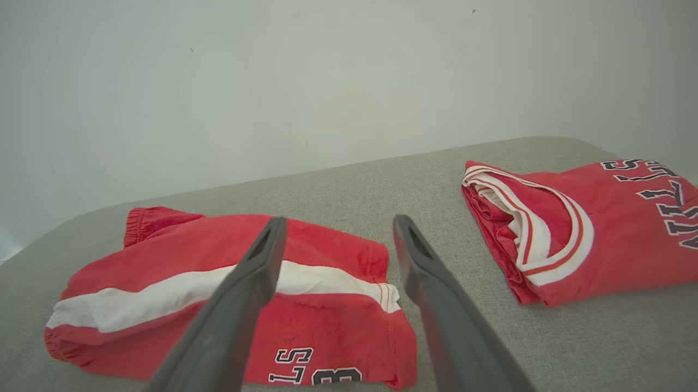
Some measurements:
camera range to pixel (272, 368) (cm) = 18
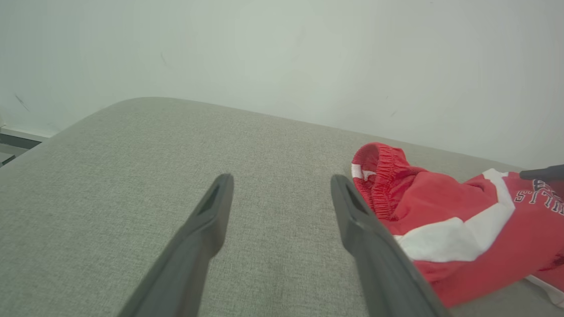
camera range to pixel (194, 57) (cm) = 59
